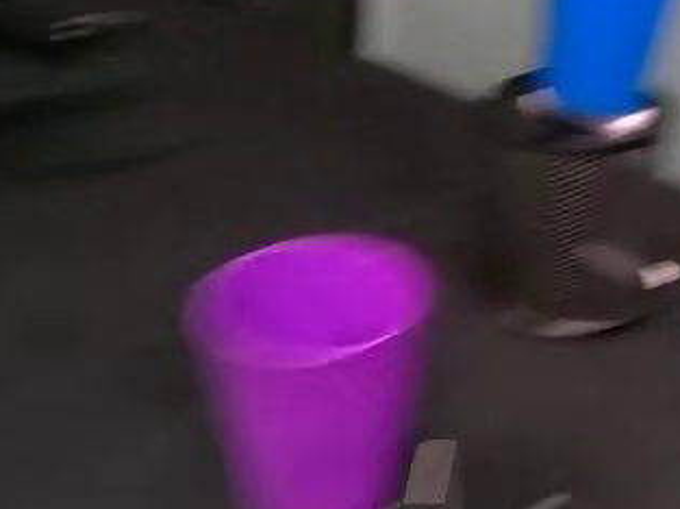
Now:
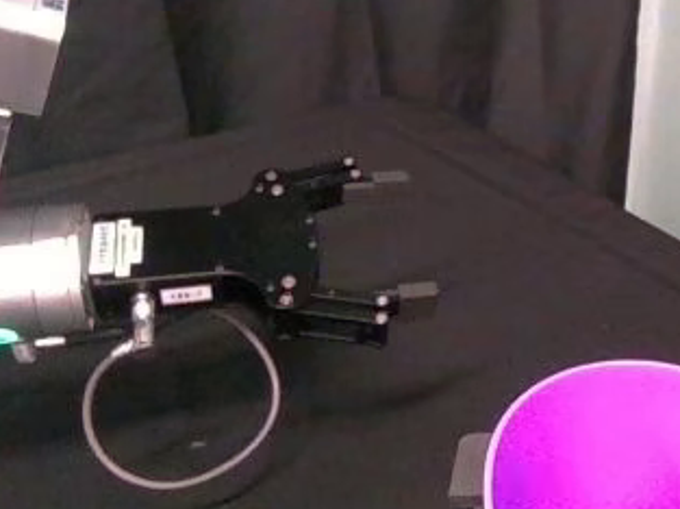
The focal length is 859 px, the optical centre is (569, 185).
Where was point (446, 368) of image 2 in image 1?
[153, 144]
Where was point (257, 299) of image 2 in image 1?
out of view
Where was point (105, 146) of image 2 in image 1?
out of view
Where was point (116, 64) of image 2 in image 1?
out of view
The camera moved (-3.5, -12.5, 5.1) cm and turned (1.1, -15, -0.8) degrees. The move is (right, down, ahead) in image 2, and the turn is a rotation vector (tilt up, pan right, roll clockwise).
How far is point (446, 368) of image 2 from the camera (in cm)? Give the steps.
Match in image 1: (153, 144)
Lens distortion: small
With the camera's turn undone = (153, 144) rotated by (-1.1, 15, 0.8) degrees = (405, 160)
Disparity in y = 160 - 368 = -208 px
Pixels from centre = 160 - 185 = -25 px
Depth = (focal length × move down - pixels from centre × move ahead) / disparity = (859 × (-12.5) - (-25) × 5.1) / (-208) = (-10737.5 - (-127.5)) / (-208) = -10610 / (-208) = 51.0 cm
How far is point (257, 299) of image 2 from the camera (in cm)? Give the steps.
Match in image 1: out of view, so can't triangulate
Estimated depth ≈ 39.4 cm
